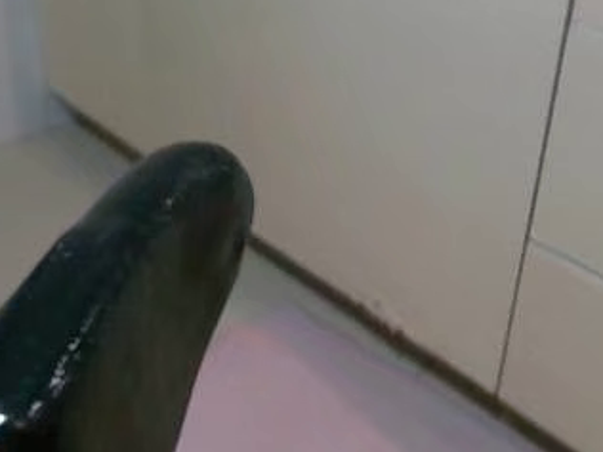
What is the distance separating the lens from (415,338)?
0.980 meters

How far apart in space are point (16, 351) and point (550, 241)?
73.3 centimetres

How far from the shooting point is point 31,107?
58.04 inches

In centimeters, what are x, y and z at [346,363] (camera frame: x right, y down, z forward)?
(6.2, 18.2, 105.6)

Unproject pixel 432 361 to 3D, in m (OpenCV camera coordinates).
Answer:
(0.177, 0.182, 1.051)

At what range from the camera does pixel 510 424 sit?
3.177 feet

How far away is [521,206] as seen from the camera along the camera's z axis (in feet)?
2.477

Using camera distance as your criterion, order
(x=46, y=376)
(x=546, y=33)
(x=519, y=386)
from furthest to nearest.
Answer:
(x=519, y=386) → (x=546, y=33) → (x=46, y=376)

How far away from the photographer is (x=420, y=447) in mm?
953

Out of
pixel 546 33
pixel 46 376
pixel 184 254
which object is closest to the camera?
pixel 46 376

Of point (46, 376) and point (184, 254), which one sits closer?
point (46, 376)

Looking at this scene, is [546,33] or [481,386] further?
[481,386]

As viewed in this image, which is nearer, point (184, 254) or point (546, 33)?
point (184, 254)

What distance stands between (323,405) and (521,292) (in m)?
0.322

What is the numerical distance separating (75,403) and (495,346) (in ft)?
2.811

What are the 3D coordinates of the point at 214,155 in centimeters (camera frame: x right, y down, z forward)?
(-1.1, -0.9, 10.0)

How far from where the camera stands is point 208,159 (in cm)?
9.8

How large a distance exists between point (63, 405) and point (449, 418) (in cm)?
96.8

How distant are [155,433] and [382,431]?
92.7cm

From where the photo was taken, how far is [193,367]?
93mm

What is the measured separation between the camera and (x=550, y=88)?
2.191 feet

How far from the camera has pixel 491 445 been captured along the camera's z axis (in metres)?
0.947
